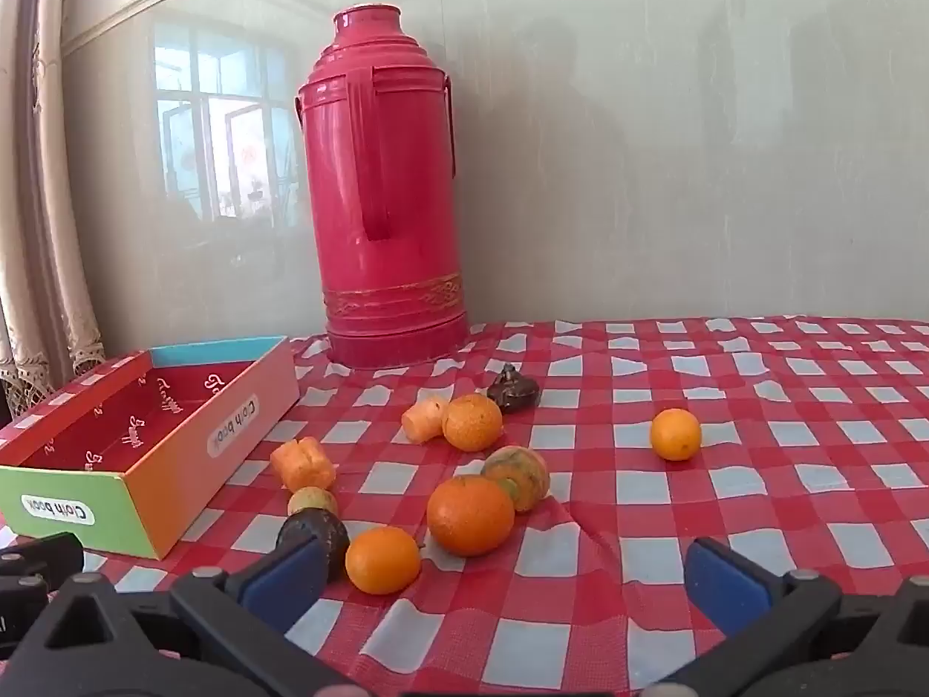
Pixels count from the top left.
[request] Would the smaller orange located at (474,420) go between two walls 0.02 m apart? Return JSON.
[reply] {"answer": false}
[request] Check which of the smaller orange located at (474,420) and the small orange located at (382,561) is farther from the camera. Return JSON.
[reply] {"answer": "smaller orange"}
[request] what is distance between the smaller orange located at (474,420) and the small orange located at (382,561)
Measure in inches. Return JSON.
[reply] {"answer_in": 5.2}
